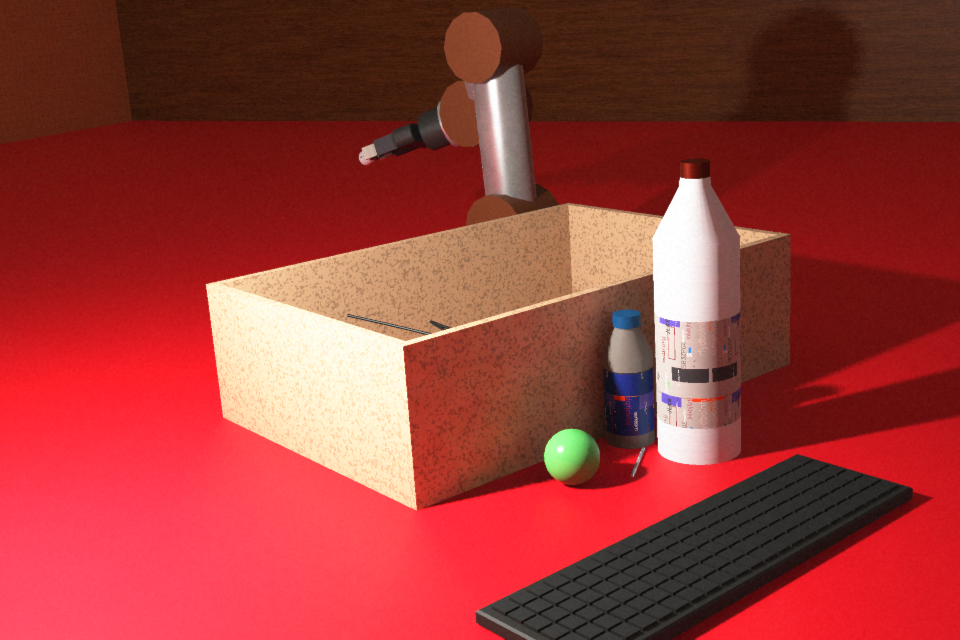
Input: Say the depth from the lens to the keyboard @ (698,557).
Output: 1.03 metres
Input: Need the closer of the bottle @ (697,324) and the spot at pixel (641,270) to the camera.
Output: the bottle @ (697,324)
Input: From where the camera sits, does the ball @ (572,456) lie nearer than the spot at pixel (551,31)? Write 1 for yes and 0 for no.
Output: 1
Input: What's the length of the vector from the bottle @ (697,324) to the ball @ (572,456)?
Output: 0.18 metres
